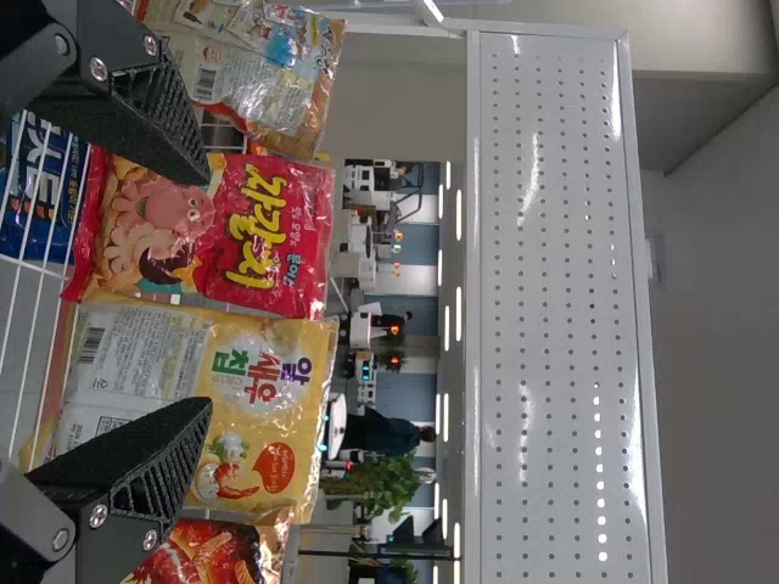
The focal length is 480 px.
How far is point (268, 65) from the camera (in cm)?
47.2
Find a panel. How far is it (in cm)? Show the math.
Position in the image: (560, 305)
Edge pixels: (468, 306), (649, 305)
Span in the image = √((649 − 468)² + (306 − 305)²) = 181 px
Actual span ≈ 18.7 cm
Depth = focal length × actual span / span in the image = 480 × 18.7 / 181 = 49.6 cm
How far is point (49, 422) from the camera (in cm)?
38.6
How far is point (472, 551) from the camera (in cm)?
44.1
